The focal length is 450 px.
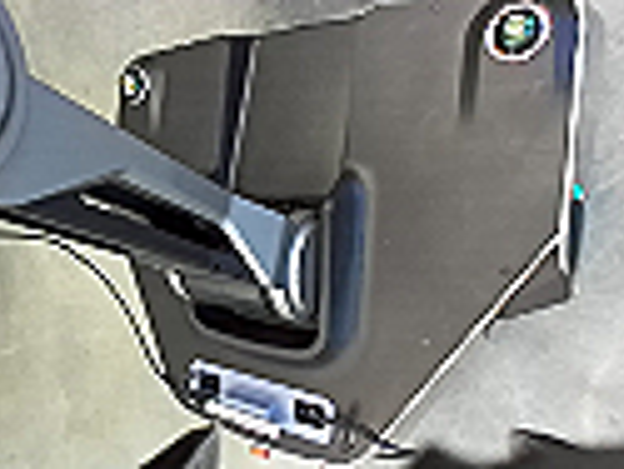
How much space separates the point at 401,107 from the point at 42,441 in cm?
169.5

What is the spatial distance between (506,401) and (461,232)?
1.377 feet

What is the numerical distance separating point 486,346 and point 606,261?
8.57 inches

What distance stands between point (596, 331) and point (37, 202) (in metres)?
0.724

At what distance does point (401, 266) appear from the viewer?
477 millimetres

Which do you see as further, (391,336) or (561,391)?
(561,391)

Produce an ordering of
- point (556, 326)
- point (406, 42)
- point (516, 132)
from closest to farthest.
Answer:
point (516, 132) → point (406, 42) → point (556, 326)

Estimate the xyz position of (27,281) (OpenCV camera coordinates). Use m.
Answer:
(-0.953, 0.159, 1.491)

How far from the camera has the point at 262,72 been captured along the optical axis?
2.095 ft

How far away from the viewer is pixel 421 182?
1.552 feet

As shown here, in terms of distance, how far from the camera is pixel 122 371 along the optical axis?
1.277 metres

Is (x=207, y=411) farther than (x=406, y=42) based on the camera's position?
Yes

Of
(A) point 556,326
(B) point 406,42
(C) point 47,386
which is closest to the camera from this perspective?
(B) point 406,42

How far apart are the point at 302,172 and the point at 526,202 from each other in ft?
0.873

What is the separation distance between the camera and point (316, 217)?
48.6 centimetres

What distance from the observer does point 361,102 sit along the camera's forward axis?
50.8 cm

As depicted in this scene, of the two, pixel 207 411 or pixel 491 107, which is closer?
pixel 491 107

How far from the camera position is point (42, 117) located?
0.723 ft

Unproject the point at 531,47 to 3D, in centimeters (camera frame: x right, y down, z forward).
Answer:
(20.5, -17.5, 42.4)

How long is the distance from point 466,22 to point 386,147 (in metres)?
0.145

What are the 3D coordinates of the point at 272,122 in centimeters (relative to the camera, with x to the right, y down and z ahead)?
(-5.5, -15.4, 61.5)

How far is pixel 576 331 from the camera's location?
0.676m

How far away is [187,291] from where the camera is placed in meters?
0.549
